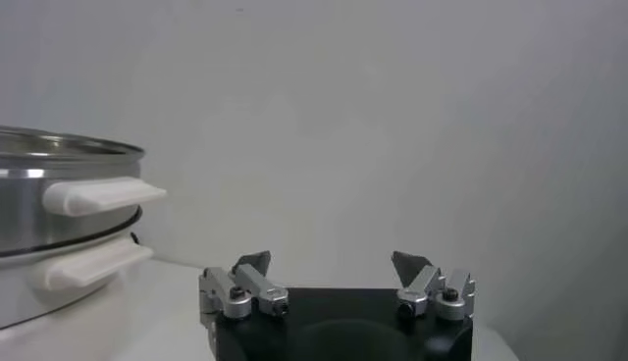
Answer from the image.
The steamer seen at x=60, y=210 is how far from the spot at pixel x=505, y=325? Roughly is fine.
0.61 meters.
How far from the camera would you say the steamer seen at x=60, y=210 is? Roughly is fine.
0.23 meters.
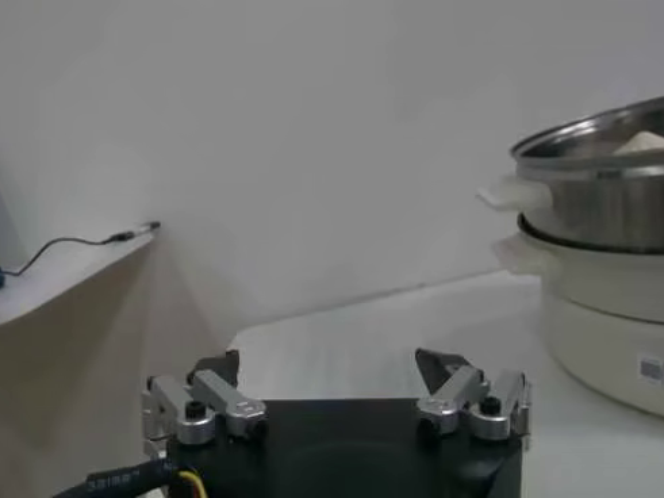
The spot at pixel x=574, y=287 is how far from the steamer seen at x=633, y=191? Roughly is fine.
0.10 meters.
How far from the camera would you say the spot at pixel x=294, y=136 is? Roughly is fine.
0.70 meters.
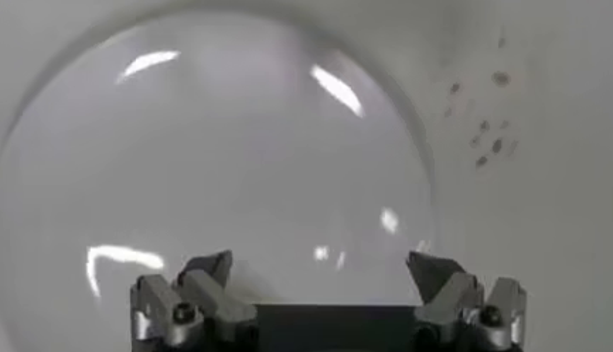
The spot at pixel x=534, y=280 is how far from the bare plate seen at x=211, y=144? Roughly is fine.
0.30 meters.
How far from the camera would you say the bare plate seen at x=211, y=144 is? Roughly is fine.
0.35 meters.
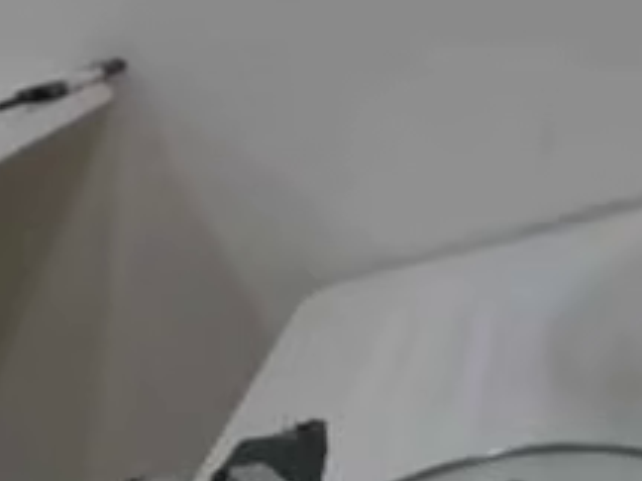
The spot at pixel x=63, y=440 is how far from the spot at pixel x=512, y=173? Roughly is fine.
0.49 meters.
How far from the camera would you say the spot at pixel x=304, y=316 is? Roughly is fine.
0.75 meters.
